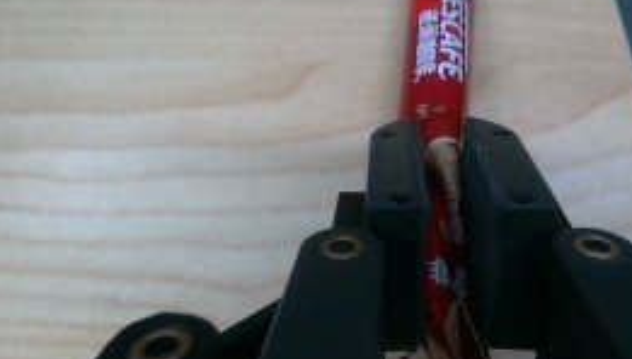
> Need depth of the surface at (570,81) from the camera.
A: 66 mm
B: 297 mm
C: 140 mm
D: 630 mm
C
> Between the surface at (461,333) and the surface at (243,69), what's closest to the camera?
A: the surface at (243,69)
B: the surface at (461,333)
B
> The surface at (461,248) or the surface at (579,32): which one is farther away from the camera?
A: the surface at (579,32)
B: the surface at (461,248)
A
